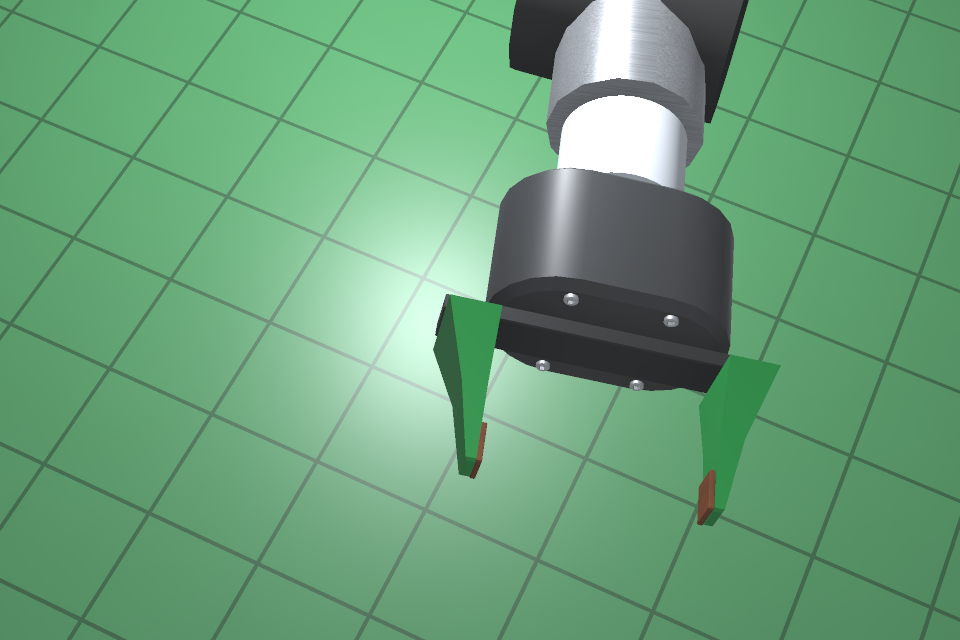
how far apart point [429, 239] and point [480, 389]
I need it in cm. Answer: 21.7 cm.
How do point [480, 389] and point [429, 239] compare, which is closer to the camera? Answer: Point [480, 389].
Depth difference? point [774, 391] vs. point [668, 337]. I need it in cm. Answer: 15.0 cm.
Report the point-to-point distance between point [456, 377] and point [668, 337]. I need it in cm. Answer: 7.4 cm.
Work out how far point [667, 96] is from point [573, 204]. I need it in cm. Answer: 6.9 cm.
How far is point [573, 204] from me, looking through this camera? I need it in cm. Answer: 51.4 cm.
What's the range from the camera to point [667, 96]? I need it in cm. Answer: 55.4 cm.
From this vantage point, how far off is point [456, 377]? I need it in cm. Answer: 49.5 cm.
